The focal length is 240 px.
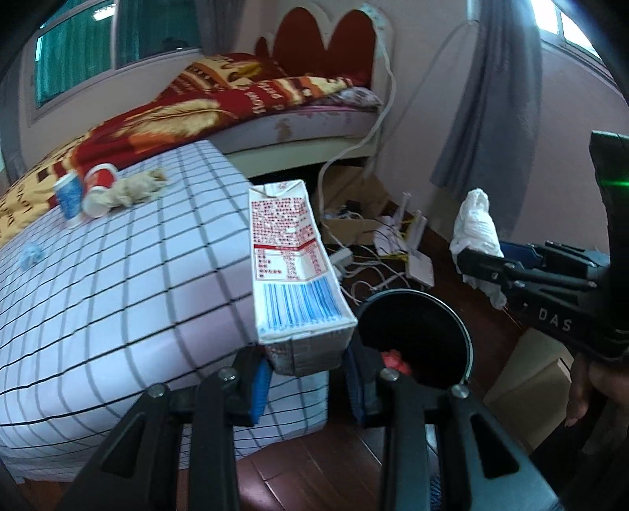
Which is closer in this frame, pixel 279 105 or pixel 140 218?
pixel 140 218

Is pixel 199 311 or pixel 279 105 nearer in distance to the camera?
pixel 199 311

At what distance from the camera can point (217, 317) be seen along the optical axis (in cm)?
16.1

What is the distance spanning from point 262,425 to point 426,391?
0.328 meters

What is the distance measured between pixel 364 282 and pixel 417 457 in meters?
0.741

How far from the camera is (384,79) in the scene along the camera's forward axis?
69.6cm

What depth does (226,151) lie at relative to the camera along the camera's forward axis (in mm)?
607

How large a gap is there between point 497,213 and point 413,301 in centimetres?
34.6

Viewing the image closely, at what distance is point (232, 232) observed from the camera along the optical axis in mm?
227

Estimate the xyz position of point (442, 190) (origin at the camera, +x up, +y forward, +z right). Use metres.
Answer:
(0.291, 0.769, 0.507)

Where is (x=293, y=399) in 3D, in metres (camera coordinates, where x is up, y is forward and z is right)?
(-0.177, 0.288, -0.019)

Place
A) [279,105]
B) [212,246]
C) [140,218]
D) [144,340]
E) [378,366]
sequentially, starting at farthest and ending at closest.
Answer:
[279,105]
[140,218]
[212,246]
[144,340]
[378,366]

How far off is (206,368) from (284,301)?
113mm

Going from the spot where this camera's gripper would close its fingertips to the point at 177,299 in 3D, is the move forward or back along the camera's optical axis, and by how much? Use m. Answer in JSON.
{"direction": "forward", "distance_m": 0.038}

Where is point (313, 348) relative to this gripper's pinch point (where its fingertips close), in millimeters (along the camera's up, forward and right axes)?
(5, -43, 2)

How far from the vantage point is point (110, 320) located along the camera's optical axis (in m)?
0.149

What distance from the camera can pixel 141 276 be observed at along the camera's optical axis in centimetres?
18.5

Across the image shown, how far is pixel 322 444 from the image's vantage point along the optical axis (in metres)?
0.431

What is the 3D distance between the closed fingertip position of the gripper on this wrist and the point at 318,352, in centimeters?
4.0

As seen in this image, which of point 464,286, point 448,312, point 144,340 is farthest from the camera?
point 464,286

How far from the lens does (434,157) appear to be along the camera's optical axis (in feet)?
2.424

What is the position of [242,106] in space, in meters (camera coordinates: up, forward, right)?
(0.447, 0.536, -0.181)

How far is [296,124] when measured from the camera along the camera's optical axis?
663mm

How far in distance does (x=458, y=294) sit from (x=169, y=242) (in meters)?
0.872

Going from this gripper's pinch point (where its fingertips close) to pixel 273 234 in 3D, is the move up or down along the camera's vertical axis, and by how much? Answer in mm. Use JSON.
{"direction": "up", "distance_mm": 51}

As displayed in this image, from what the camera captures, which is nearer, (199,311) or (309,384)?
(199,311)

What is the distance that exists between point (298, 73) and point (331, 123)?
671mm
